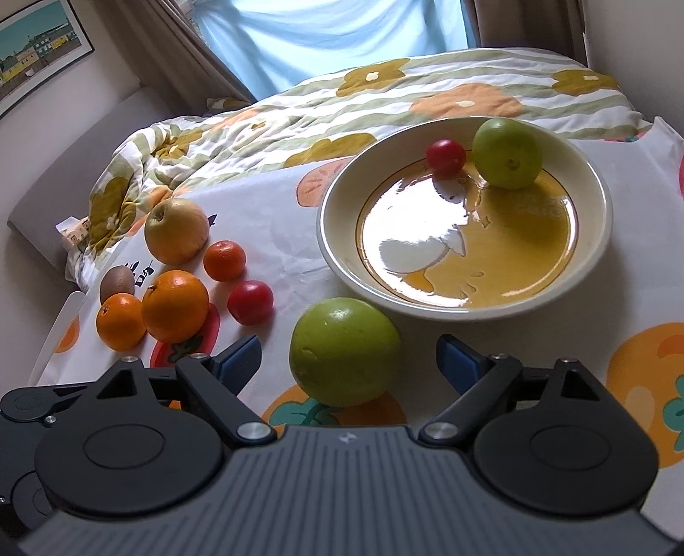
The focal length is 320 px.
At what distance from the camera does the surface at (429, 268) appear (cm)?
19.6cm.
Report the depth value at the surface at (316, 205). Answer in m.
0.292m.
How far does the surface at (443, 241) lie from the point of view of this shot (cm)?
20.6cm.
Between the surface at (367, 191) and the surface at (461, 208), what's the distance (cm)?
7.9cm.
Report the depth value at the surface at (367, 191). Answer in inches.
10.1in.
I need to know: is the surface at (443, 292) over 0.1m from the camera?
Yep.
